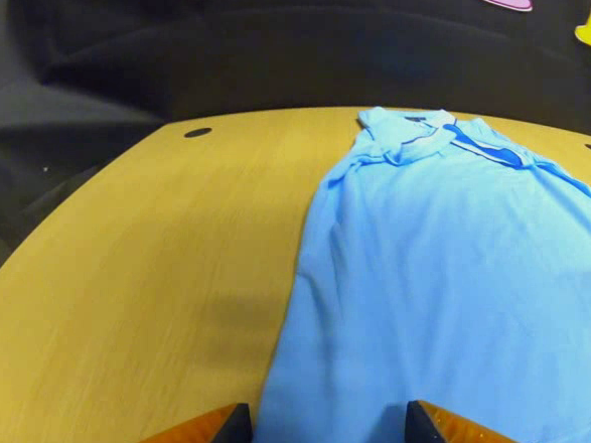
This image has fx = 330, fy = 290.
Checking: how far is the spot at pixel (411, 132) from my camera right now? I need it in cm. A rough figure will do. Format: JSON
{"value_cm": 46}

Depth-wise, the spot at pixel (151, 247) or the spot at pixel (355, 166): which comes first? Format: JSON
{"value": "spot at pixel (151, 247)"}

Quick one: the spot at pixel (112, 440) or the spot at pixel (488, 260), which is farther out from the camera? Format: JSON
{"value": "spot at pixel (488, 260)"}

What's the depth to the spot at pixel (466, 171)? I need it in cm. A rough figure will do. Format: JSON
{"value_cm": 34}

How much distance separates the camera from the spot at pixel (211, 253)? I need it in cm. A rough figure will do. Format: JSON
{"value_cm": 25}

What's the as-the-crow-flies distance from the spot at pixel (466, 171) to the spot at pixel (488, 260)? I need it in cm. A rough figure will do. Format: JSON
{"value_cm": 17}

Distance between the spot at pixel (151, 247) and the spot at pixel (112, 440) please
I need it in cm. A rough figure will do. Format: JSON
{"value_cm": 19}

